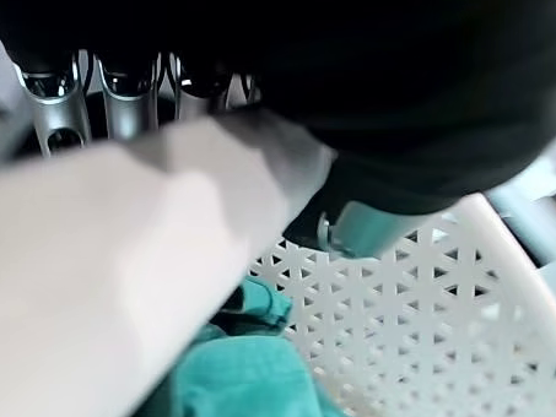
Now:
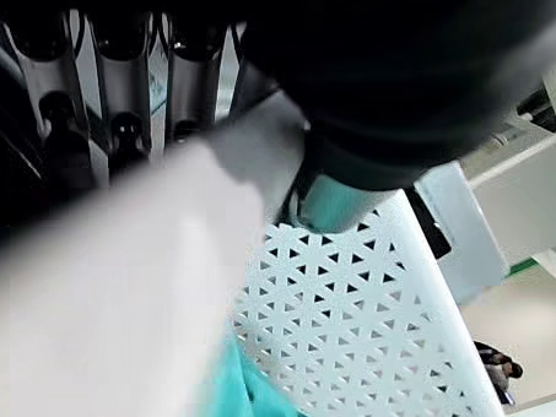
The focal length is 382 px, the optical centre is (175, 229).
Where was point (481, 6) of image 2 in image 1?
on the gripper
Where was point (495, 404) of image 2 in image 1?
out of view
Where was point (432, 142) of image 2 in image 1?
on the gripper
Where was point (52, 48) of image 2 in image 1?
on the gripper
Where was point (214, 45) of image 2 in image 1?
on the gripper
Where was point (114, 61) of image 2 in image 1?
on the gripper
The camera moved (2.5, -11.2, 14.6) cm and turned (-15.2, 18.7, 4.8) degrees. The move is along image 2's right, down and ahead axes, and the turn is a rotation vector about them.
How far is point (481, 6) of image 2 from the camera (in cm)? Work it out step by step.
Same point in image 1: it moves with the camera, so can't triangulate
Depth ≈ 4.3 cm
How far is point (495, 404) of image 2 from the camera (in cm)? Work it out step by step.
Same point in image 1: out of view, so can't triangulate
Depth ≈ 20.8 cm
